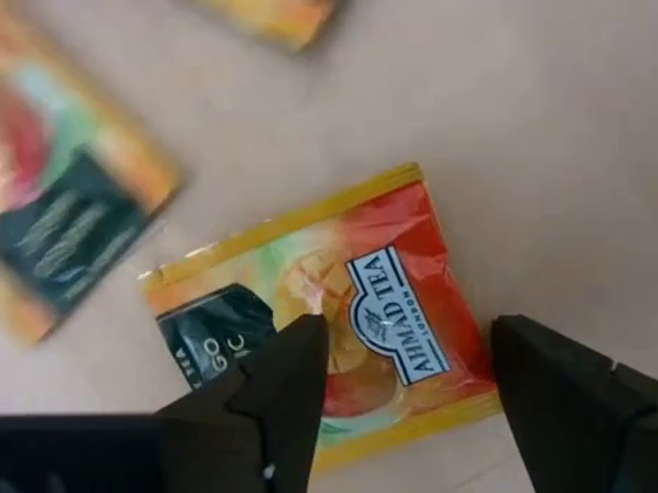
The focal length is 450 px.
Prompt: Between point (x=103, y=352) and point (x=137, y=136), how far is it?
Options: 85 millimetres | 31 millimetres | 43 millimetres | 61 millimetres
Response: 61 millimetres

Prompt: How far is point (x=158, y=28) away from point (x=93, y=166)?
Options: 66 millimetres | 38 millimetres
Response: 38 millimetres

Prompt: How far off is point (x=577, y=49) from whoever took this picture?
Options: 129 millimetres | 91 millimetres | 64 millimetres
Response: 91 millimetres

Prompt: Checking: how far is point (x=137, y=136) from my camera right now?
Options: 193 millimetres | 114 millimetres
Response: 114 millimetres

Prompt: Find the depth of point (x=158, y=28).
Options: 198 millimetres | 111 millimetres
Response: 111 millimetres

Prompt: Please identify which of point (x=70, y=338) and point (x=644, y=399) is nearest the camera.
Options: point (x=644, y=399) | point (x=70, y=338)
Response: point (x=644, y=399)

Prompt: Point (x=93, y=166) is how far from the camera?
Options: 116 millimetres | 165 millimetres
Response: 116 millimetres

